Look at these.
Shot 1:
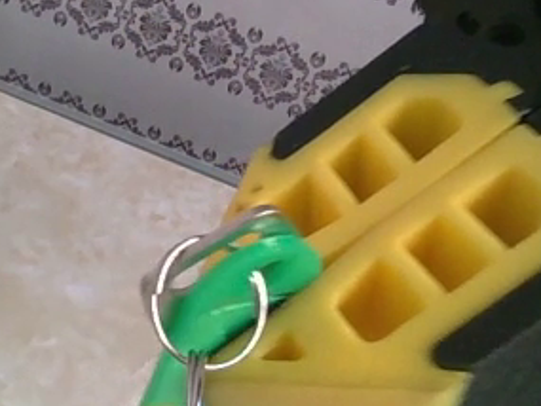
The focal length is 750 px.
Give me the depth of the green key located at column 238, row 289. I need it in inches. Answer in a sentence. Measured from the camera, the green key located at column 238, row 289 is 4.2in away.
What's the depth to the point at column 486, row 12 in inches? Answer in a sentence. Seen from the camera, the point at column 486, row 12 lies at a depth of 5.7in.
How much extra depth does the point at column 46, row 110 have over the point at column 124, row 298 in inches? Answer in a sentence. Seen from the camera, the point at column 46, row 110 lies further off than the point at column 124, row 298 by about 5.6in.
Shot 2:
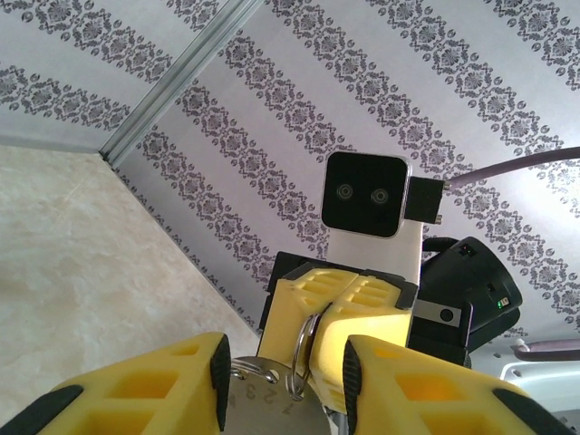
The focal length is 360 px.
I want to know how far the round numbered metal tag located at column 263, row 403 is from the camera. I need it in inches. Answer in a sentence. The depth of the round numbered metal tag located at column 263, row 403 is 4.1in.
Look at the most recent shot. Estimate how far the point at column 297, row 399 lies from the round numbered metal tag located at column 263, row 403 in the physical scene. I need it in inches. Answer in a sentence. Taking depth into account, the round numbered metal tag located at column 263, row 403 and the point at column 297, row 399 are 0.4in apart.
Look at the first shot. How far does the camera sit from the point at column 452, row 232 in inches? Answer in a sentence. The point at column 452, row 232 appears at a camera distance of 4.5in.
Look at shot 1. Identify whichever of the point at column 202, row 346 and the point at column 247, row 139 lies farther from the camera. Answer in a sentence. Comparing the point at column 247, row 139 and the point at column 202, row 346, the more distant object is the point at column 247, row 139.
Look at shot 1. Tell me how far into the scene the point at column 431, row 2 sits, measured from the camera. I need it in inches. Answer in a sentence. The point at column 431, row 2 lies at roughly 6.3in from the camera.
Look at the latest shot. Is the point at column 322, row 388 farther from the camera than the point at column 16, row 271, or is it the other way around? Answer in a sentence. Between the point at column 322, row 388 and the point at column 16, row 271, the one lying at greater depth is the point at column 16, row 271.
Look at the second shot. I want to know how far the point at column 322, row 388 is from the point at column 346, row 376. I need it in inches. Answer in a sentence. The 3D distance between the point at column 322, row 388 and the point at column 346, row 376 comes to 1.0in.
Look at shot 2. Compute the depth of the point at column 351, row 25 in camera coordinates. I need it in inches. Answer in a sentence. From the lens, the point at column 351, row 25 is about 26.5in away.
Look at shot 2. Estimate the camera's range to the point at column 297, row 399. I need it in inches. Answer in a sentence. The point at column 297, row 399 has a depth from the camera of 4.2in.
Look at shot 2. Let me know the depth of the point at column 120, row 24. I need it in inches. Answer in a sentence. The picture puts the point at column 120, row 24 at a depth of 21.5in.
